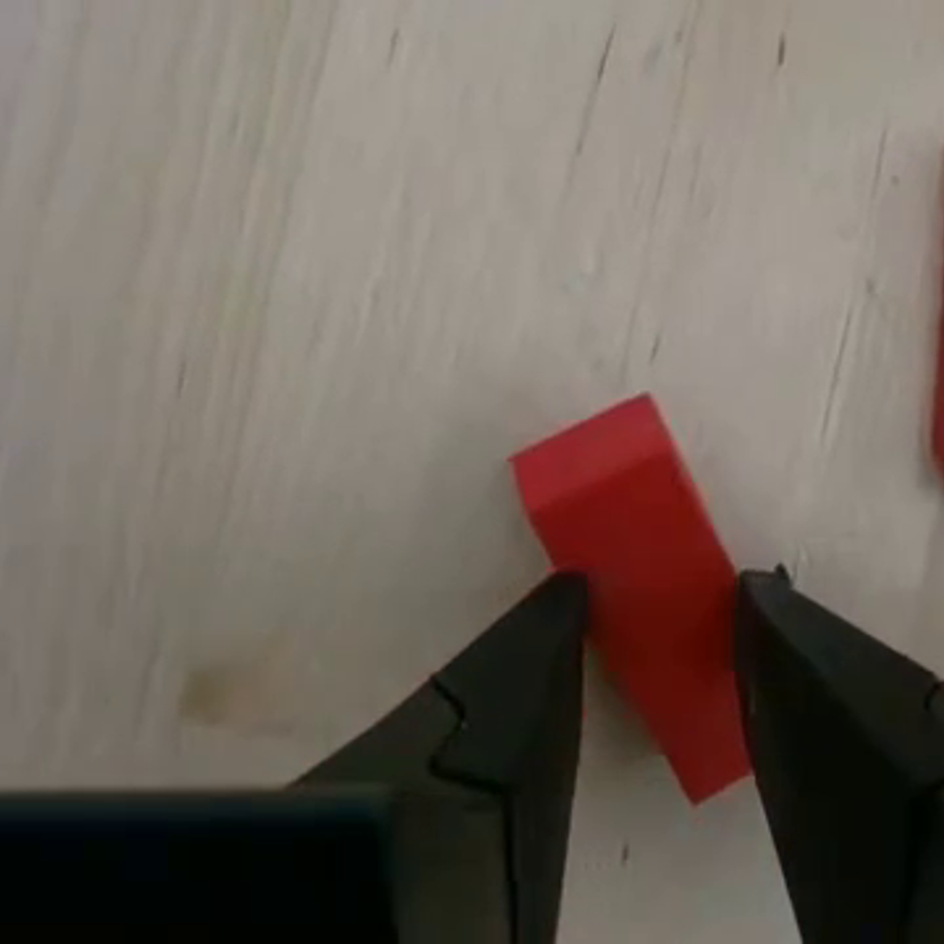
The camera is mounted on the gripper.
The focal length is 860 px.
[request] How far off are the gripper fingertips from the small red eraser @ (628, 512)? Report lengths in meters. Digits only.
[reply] 0.019
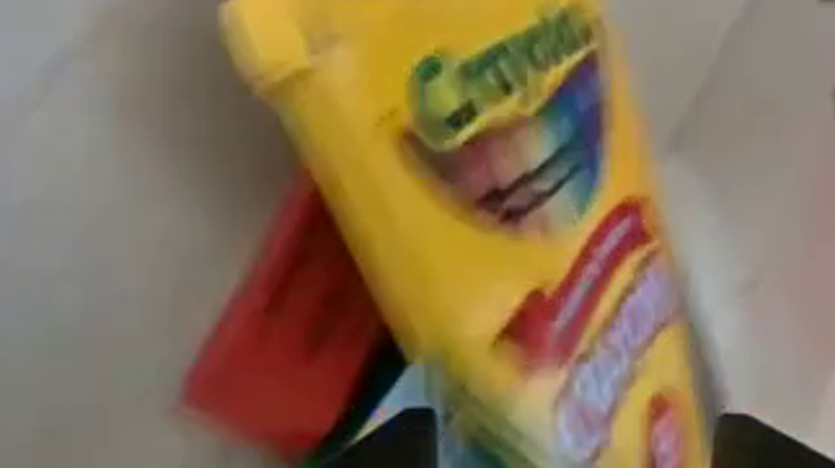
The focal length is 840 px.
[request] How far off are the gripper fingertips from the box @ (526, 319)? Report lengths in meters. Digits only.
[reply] 0.018
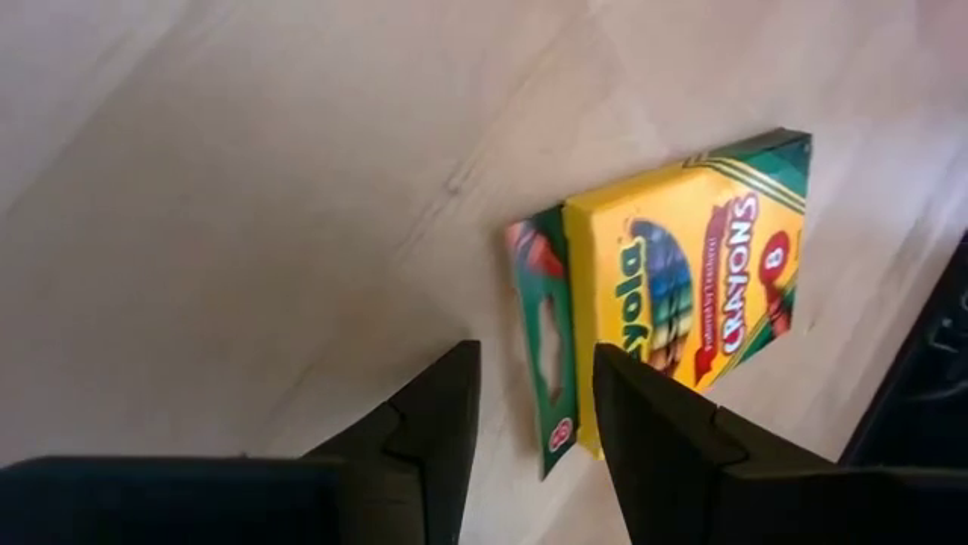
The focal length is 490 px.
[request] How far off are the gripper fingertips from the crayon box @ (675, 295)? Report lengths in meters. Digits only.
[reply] 0.044
